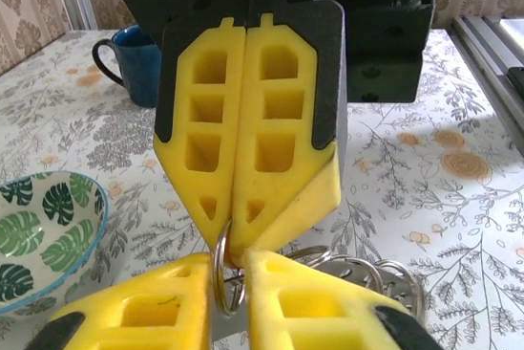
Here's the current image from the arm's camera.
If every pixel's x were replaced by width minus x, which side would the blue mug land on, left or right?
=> right
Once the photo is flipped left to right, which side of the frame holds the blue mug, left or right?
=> right
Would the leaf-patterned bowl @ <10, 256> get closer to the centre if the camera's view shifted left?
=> yes
